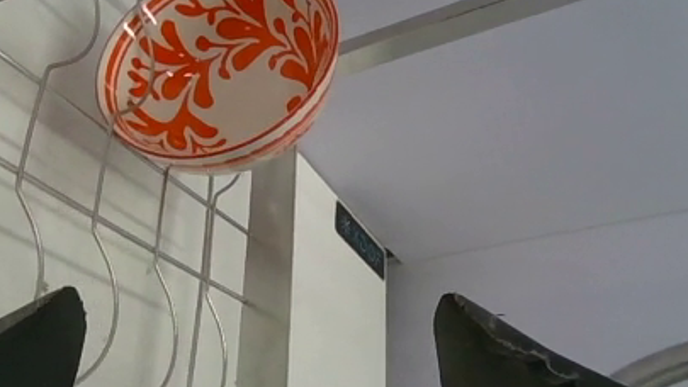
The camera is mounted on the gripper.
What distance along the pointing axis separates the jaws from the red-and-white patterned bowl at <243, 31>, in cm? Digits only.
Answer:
21.5
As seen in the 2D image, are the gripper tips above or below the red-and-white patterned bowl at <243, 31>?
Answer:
below
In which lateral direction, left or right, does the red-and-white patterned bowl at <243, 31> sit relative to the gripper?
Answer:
left
